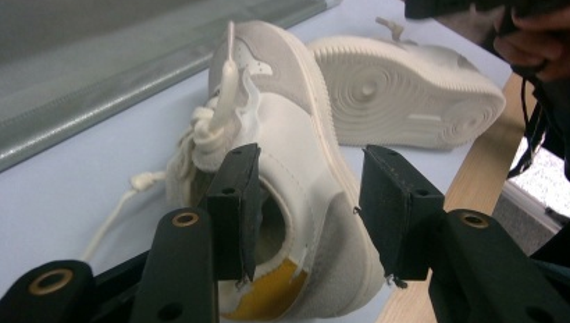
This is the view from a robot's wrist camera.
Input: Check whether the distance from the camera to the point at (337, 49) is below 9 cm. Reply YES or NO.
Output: NO.
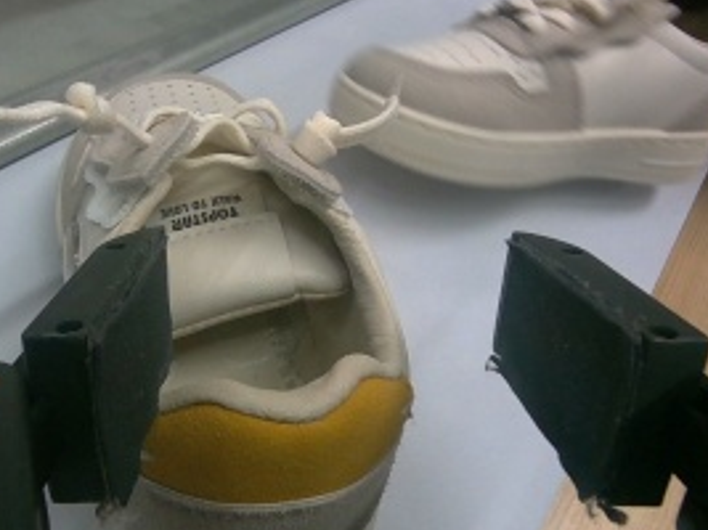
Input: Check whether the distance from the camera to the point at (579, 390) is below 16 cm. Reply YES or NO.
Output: YES.
